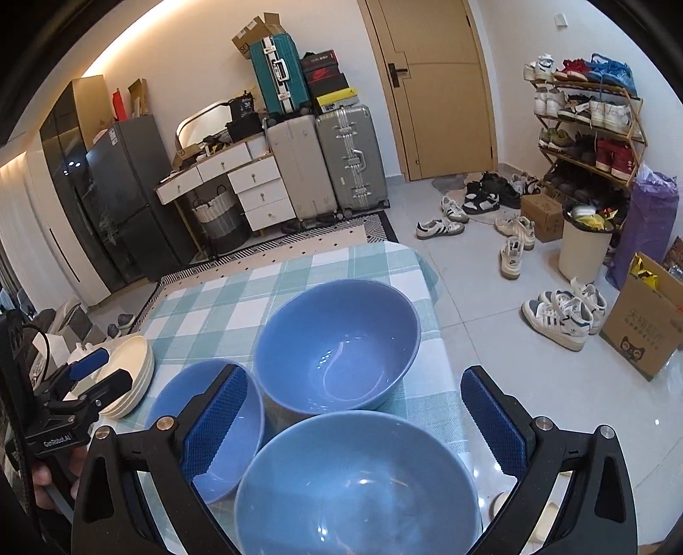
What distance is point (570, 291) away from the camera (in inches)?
30.12

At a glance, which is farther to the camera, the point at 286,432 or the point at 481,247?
the point at 481,247

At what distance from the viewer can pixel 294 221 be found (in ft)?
6.667

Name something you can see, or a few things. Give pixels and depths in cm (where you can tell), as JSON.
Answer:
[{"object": "cardboard box", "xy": [649, 325]}, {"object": "white bin", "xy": [585, 243]}, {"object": "plates", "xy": [134, 355], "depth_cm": 43.6}]

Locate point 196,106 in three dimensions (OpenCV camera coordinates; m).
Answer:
(-1.407, -1.682, 1.551)

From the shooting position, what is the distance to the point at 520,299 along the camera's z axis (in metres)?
0.995

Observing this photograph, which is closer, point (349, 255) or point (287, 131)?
point (349, 255)

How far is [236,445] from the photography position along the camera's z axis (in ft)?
0.931

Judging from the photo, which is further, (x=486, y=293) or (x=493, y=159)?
(x=493, y=159)

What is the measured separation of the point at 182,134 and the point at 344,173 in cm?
158.9

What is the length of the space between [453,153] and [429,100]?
0.585 m

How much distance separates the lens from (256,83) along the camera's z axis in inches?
56.76

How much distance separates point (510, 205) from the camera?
1.574 meters

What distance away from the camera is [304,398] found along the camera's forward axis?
0.975 feet

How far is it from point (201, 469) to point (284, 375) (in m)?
0.246

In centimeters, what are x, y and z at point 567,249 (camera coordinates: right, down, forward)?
(100.9, -21.5, 91.9)

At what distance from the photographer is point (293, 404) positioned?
0.263 m

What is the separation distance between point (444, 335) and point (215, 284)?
822 millimetres
